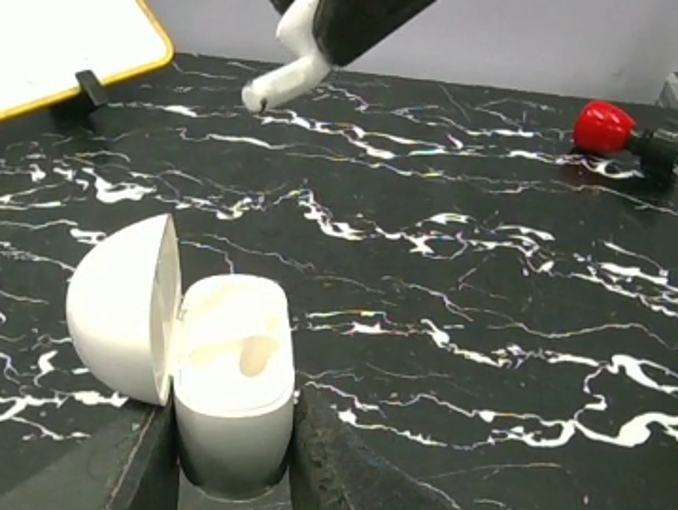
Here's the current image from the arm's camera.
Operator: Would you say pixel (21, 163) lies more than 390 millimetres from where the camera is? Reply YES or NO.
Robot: YES
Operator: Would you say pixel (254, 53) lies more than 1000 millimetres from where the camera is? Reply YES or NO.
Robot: NO
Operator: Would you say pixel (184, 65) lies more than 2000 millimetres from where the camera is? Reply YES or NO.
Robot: NO
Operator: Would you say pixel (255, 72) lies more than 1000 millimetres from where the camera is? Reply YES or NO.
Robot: NO
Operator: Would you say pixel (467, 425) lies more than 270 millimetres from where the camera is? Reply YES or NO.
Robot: YES
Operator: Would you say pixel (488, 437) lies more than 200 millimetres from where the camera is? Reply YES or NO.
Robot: YES
